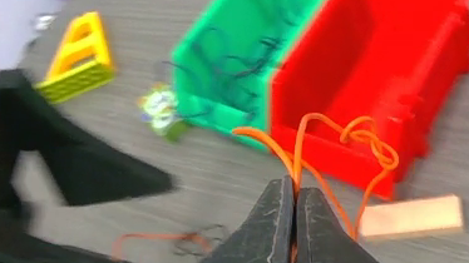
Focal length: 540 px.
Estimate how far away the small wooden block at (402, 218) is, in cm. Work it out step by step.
True size ≈ 7.5 cm
Edges: (360, 223), (461, 213)
Size in the image = sqrt((461 - 360)^2 + (223 - 213)^2) = 101 px
Distance from the camera = focal length * true size / size in the image = 540 * 7.5 / 101 = 40.1 cm
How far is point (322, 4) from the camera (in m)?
0.467
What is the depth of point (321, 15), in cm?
46.1
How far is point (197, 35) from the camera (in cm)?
51.3
